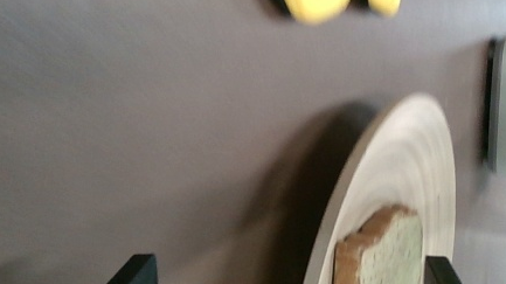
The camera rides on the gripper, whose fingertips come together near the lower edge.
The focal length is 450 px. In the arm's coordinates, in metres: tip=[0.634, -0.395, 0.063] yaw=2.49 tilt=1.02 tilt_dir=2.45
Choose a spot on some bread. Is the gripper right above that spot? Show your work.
Bread: at (379, 258)
Going straight down, the gripper lands at: (166, 245)
Gap right in the picture ~ 0.133 m
Gap up in the picture ~ -0.051 m
Picture right, in the arm's axes = (cos(yaw), sin(yaw)) = (cos(2.49), sin(2.49)) = (-0.795, 0.606)
Picture up, in the arm's axes = (-sin(yaw), cos(yaw)) = (-0.606, -0.795)
Move = gap right * picture right + gap up * picture up = 0.133 * (-0.795, 0.606) + (-0.051) * (-0.606, -0.795) = (-0.075, 0.121) m
Target = tip + move = (0.634, -0.395) + (-0.075, 0.121) = (0.559, -0.274) m
Length of the move = sqrt((-0.075)**2 + 0.121**2) = 0.142 m
Lined up (within 0.02 m)? 0.142 >= 0.02, so no
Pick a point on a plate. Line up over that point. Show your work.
Plate: at (400, 164)
Going straight down, the gripper lands at: (166, 245)
Gap right in the picture ~ 0.194 m
Gap up in the picture ~ -0.003 m
Picture right, in the arm's axes = (cos(yaw), sin(yaw)) = (cos(2.49), sin(2.49)) = (-0.795, 0.606)
Picture up, in the arm's axes = (-sin(yaw), cos(yaw)) = (-0.606, -0.795)
Move = gap right * picture right + gap up * picture up = 0.194 * (-0.795, 0.606) + (-0.003) * (-0.606, -0.795) = (-0.152, 0.120) m
Target = tip + move = (0.634, -0.395) + (-0.152, 0.120) = (0.482, -0.275) m
Length of the move = sqrt((-0.152)**2 + 0.120**2) = 0.194 m
Already lined up (within 0.02 m)? 0.194 >= 0.02, so no
